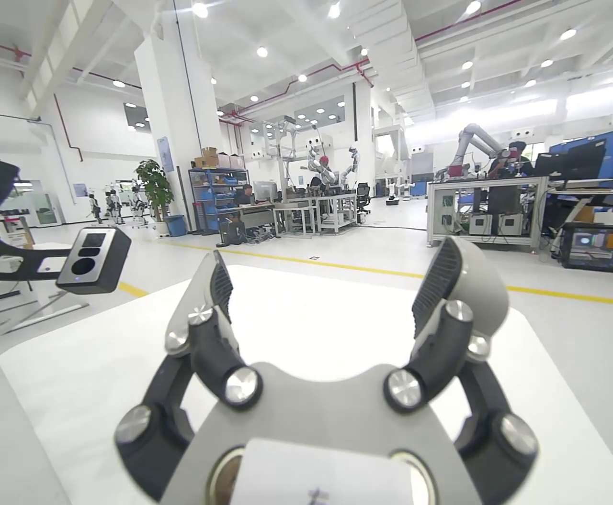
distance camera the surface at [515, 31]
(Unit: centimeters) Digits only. 461.9
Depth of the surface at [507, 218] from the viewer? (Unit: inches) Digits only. 106.6
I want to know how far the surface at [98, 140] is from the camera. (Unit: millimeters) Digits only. 5577
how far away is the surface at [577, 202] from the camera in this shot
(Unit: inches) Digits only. 89.8
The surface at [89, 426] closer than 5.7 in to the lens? no
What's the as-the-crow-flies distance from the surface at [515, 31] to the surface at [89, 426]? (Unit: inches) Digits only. 307.1
